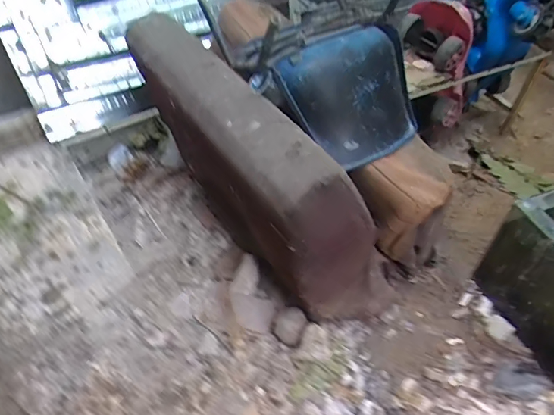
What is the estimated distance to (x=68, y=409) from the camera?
4.149 feet

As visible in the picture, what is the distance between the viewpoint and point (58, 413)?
125.4 centimetres

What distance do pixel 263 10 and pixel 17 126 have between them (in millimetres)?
1124

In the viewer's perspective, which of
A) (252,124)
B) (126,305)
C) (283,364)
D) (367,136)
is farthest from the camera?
(126,305)

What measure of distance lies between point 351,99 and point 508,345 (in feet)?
3.02

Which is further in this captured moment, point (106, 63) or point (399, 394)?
point (106, 63)

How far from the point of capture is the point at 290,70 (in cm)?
112.1

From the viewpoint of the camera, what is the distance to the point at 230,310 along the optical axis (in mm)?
1479

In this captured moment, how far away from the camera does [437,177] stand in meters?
1.25

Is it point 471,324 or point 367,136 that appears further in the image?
point 471,324

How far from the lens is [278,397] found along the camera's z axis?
1.30 metres

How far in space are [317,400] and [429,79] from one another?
1.22 m

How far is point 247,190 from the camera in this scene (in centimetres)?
110.2

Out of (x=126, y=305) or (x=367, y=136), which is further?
(x=126, y=305)

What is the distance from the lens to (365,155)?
1.23 metres

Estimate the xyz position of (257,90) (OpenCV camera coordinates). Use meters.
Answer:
(-0.052, -0.312, 1.168)

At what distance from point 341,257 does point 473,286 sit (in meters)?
0.62

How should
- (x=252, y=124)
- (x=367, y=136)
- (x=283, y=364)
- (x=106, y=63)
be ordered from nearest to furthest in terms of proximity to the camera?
1. (x=252, y=124)
2. (x=367, y=136)
3. (x=283, y=364)
4. (x=106, y=63)

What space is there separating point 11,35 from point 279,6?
3.338 ft

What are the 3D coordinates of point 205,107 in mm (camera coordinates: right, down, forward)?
(-186, -259, 1130)

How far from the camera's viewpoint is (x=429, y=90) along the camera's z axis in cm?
169.5

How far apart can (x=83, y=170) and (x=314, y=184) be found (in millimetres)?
1289

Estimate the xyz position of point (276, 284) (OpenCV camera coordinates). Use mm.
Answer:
(-3, 264, 1507)
